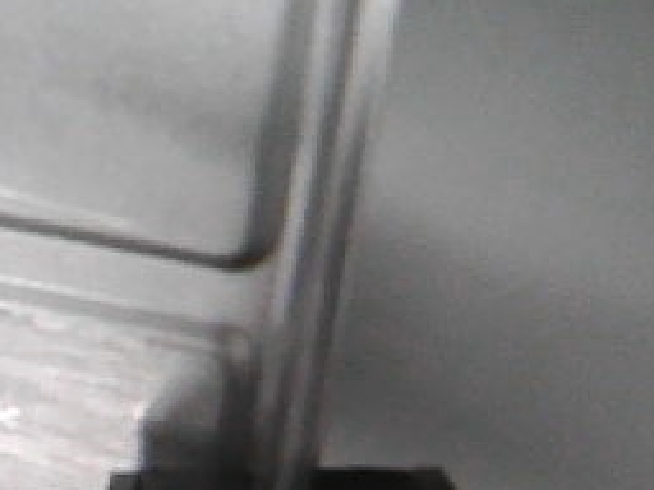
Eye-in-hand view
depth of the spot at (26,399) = 0.128 m
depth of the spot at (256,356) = 0.121 m
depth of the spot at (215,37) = 0.116 m
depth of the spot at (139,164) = 0.122 m
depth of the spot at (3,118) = 0.122 m
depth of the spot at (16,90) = 0.122 m
